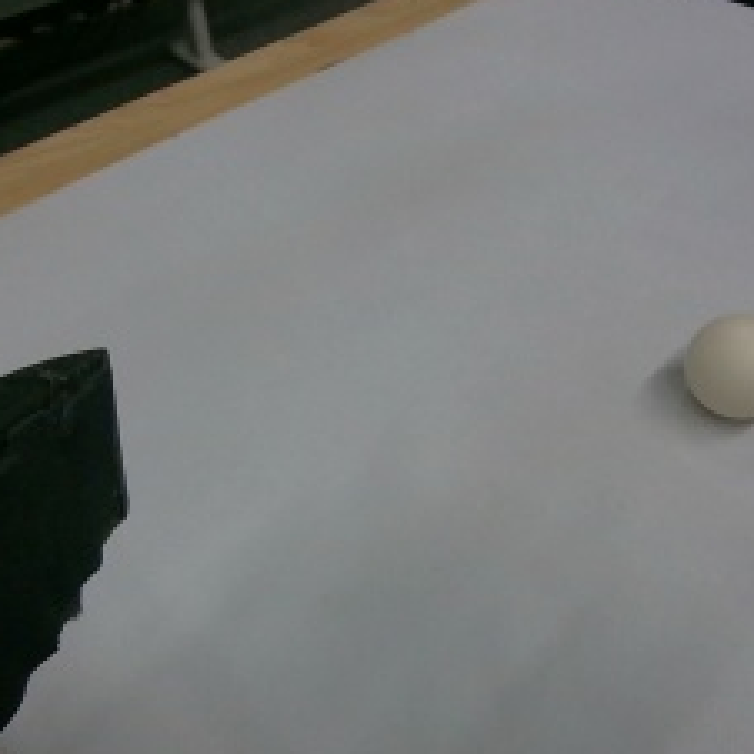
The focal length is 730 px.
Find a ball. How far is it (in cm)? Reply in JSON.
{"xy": [738, 365], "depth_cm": 26.0}
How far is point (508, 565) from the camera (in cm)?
24.2
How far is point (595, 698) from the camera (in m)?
0.213
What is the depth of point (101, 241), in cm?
36.5
